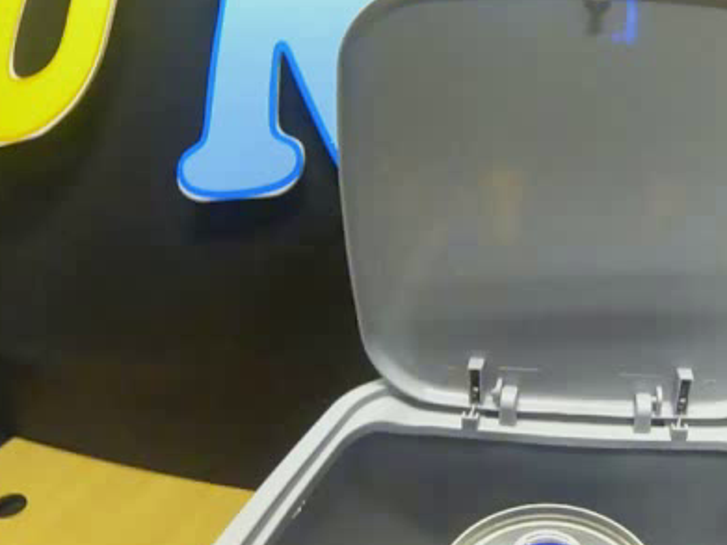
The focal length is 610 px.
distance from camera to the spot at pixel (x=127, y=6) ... 19in
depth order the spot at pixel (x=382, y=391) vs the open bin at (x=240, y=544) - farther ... the spot at pixel (x=382, y=391)
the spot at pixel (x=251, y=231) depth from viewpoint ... 19in
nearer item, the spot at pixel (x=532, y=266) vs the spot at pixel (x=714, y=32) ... the spot at pixel (x=714, y=32)
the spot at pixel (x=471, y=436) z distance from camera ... 10in
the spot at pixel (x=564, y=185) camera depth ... 8in
